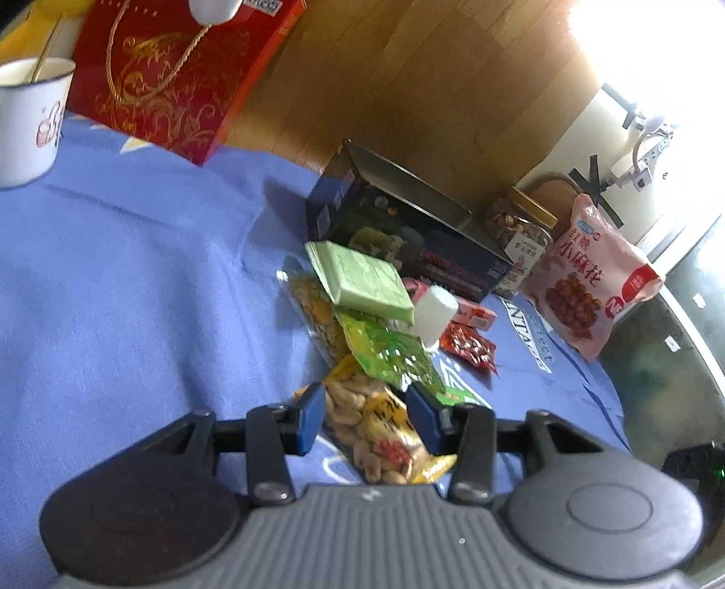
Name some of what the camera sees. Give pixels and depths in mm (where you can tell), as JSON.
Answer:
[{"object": "pink box", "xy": [471, 313], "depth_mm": 340}, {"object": "upturned white cup", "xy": [433, 313], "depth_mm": 272}, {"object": "mug", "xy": [27, 123]}, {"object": "blue cloth", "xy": [136, 295], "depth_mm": 157}, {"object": "red packet", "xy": [469, 349], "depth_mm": 313}, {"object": "shiny green packet", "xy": [390, 354], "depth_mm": 202}]

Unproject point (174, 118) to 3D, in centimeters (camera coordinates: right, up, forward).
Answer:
(-18.6, 18.1, 24.0)

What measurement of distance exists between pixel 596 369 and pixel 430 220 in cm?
50.3

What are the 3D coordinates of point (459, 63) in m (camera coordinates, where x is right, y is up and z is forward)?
(0.112, 0.317, 0.335)

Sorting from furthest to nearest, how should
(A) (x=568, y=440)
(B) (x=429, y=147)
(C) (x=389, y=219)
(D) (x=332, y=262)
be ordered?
(B) (x=429, y=147) → (C) (x=389, y=219) → (D) (x=332, y=262) → (A) (x=568, y=440)

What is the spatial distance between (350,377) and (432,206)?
27.9 centimetres

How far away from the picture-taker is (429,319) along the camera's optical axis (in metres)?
0.275

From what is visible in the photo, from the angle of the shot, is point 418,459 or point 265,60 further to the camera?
point 265,60

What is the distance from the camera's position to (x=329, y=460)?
16.6cm

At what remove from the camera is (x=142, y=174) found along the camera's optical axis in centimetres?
21.3

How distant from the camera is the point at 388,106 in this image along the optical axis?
37.9cm

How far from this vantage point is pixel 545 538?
43 mm

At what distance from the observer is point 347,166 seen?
0.894 feet

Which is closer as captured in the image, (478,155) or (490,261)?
(490,261)

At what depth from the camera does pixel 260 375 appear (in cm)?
17.6

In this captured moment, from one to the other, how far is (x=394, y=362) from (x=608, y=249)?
0.498 m

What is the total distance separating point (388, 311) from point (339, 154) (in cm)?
17.5

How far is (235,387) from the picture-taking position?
16.1 cm
